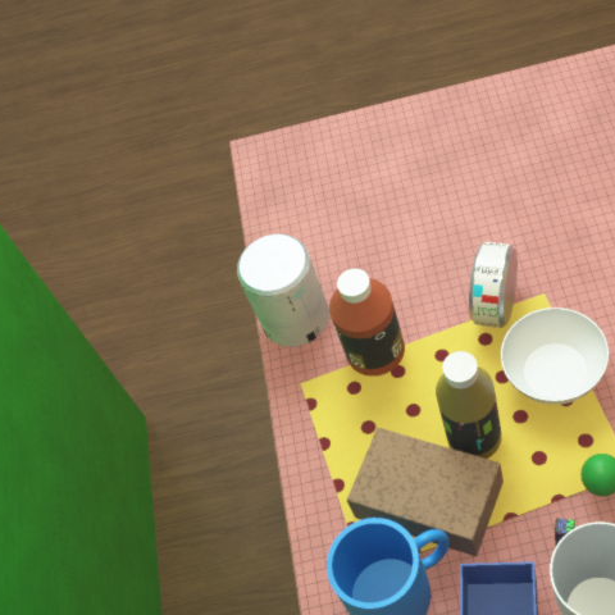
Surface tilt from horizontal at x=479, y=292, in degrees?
44°.
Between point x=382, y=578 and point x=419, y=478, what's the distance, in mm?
98 mm.
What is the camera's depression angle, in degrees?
56°.
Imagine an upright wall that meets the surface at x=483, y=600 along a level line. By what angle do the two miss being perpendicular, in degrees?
0°.
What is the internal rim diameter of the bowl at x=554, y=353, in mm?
101 mm.
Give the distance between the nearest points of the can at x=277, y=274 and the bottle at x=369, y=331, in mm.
30 mm.
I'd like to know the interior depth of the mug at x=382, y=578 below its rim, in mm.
90 mm.
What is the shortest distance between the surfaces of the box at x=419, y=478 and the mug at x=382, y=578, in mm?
5 mm.
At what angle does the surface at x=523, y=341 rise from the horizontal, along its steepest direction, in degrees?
54°.
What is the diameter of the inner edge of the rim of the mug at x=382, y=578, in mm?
70 mm.
